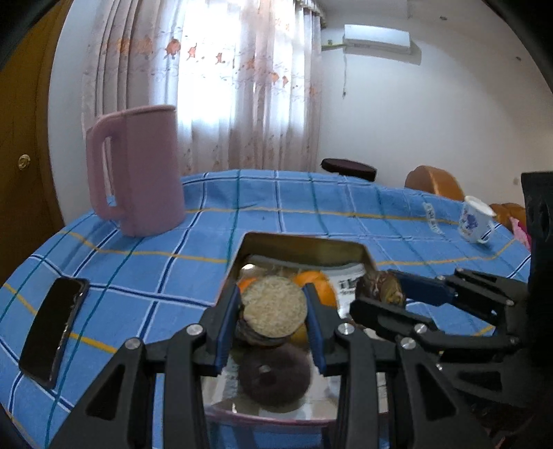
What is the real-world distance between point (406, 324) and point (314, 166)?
2559mm

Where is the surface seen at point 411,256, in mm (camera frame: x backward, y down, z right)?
(-296, 34, 235)

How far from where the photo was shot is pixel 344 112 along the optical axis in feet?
6.93

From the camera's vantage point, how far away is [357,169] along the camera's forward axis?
190.9 centimetres

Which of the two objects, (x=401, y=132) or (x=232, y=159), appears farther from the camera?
(x=401, y=132)

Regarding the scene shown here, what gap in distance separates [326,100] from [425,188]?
164.4cm

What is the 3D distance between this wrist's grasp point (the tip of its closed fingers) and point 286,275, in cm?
12.2

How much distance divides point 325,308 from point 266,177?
0.38 metres

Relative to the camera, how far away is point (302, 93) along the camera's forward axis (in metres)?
1.78

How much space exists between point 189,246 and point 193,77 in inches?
41.89

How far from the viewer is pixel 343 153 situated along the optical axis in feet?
7.68

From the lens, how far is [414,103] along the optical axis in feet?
5.35

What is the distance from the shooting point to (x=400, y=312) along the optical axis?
0.305 feet

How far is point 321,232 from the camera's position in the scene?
0.35 m

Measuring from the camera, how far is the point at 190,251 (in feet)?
0.92

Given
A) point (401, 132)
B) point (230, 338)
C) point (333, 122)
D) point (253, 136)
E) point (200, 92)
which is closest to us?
point (230, 338)

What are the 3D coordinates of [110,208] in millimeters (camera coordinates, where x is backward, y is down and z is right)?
(-249, -43, -241)

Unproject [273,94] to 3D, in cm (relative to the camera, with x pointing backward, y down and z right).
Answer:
(-143.5, -115.4, 2.5)

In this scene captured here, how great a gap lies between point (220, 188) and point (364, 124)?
2381 mm

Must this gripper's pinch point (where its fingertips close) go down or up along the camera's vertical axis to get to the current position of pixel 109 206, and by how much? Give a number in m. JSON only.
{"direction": "up", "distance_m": 0.080}

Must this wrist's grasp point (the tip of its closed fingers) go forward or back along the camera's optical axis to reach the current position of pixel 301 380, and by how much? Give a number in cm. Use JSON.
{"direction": "back", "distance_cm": 2.5}

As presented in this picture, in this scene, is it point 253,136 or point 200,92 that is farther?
point 253,136

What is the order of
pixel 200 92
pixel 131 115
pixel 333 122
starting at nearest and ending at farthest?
pixel 131 115 < pixel 200 92 < pixel 333 122

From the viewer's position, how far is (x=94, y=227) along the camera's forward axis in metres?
0.28

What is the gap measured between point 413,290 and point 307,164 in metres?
2.34

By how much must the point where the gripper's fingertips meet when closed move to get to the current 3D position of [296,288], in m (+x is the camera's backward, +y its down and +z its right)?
(0.025, -0.008, 0.013)

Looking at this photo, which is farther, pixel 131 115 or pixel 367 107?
pixel 367 107
